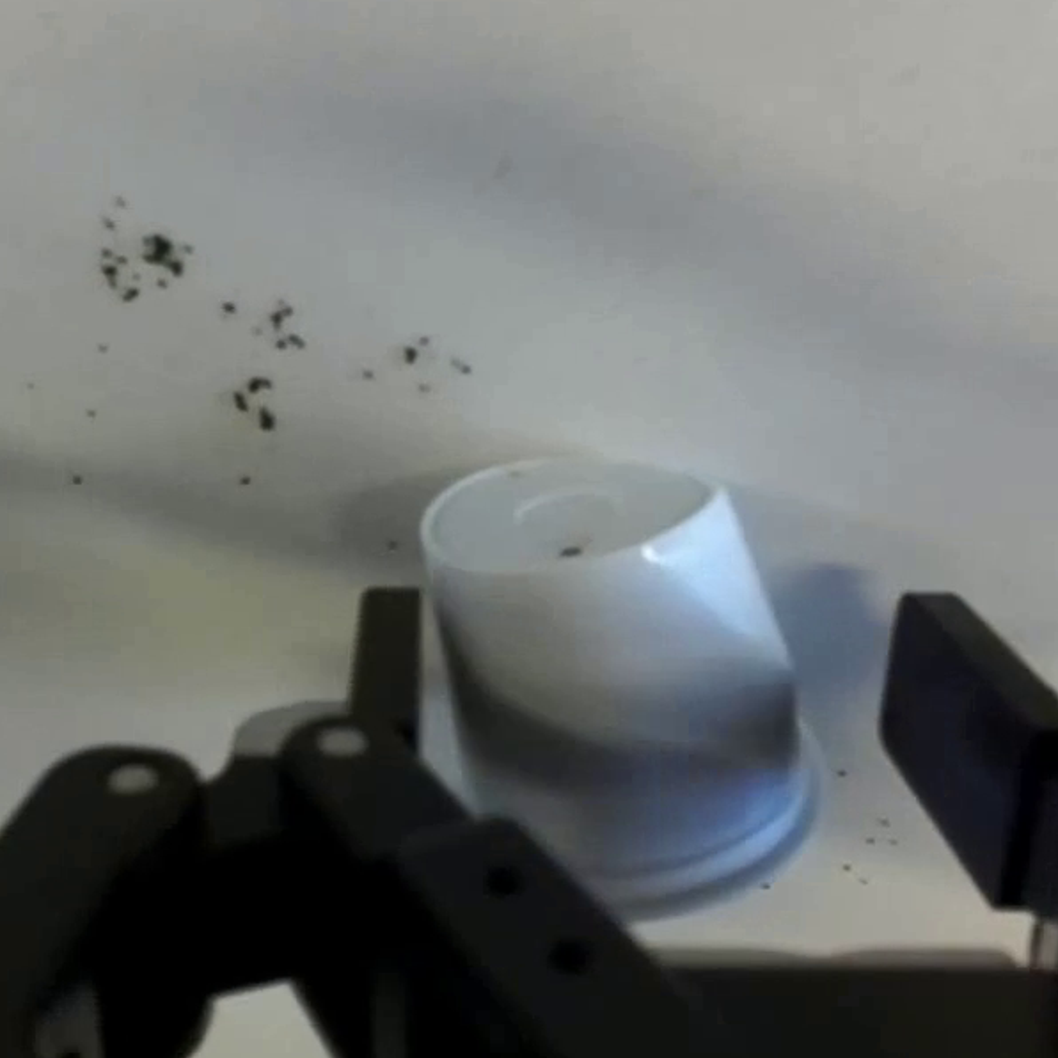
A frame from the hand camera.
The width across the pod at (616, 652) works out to 4.2 cm.
